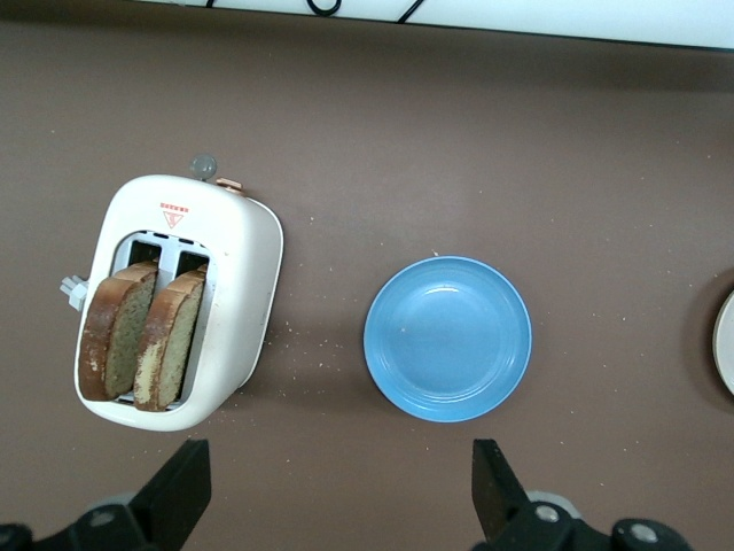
The range from the camera to the surface at [335, 201] is 0.53 m.
As far as I can tell, the surface at [677, 371] is 0.56 m from the camera.
From the surface at [557, 249] to the surface at [59, 387] it is 0.63 m.
In camera coordinates, the surface at [557, 249] has a depth of 0.55 m.
Seen from the camera, the surface at [59, 387] lies at a depth of 0.54 m.
The nearer to the camera, of the surface at [312, 215] and the surface at [125, 245], is the surface at [125, 245].
